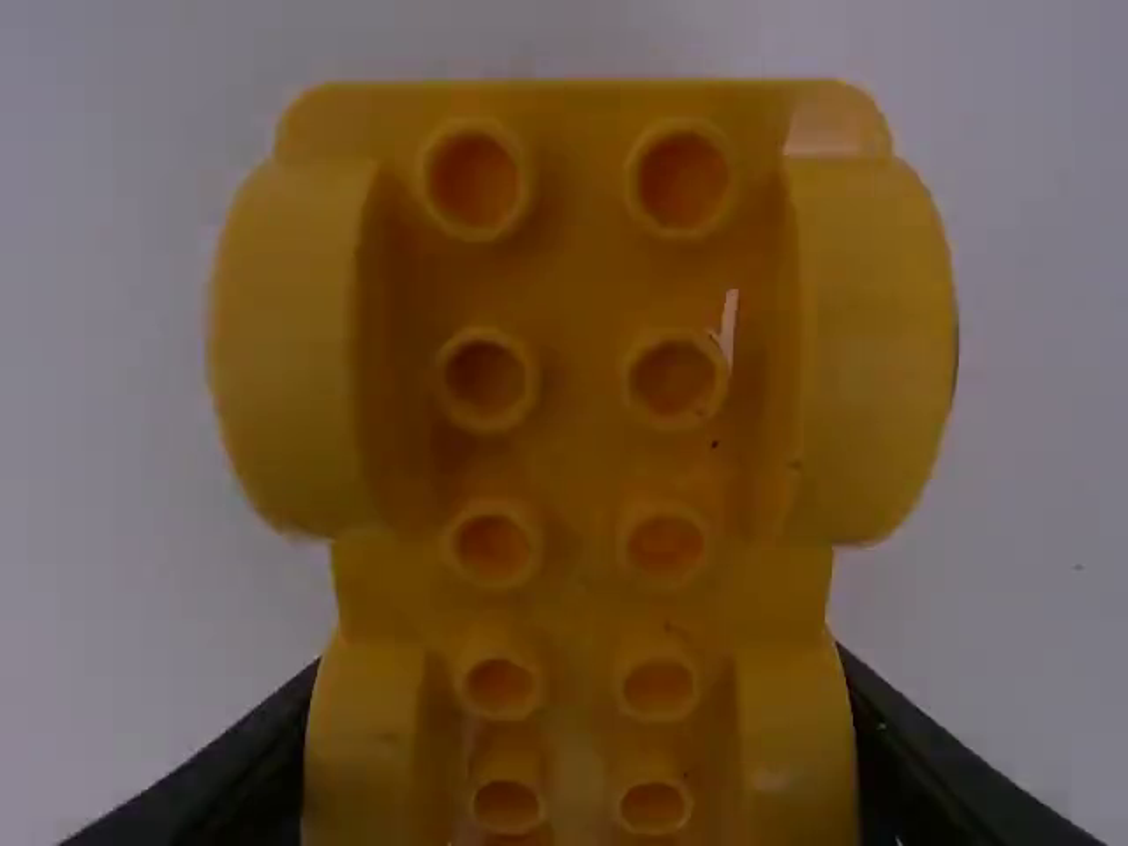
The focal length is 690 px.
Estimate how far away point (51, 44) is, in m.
0.101
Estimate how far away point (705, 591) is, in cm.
7.0
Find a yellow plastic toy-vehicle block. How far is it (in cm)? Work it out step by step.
Position in the image: (573, 335)
Endpoints: (233, 463), (933, 463)
Apparent size = 933 - 233 = 700 px
True size ≈ 5.8 cm
Distance from the camera = focal length · true size / apparent size = 690 · 5.8 / 700 = 5.7 cm
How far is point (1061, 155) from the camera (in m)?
0.104
